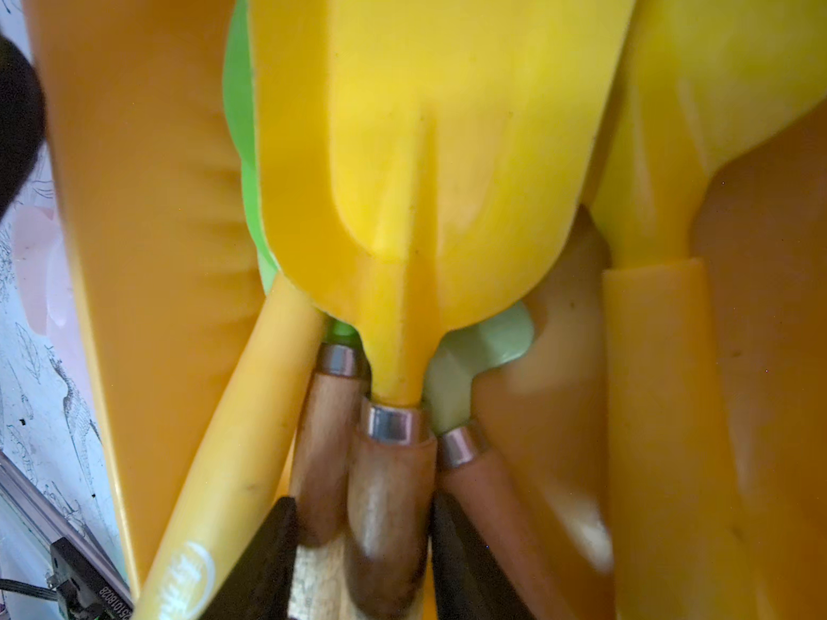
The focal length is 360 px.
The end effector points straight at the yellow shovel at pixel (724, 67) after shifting 62mm to the right and 96mm up.
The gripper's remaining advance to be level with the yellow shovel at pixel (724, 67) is 12mm.
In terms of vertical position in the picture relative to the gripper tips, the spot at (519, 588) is further down.
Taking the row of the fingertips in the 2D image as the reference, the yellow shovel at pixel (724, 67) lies above it.
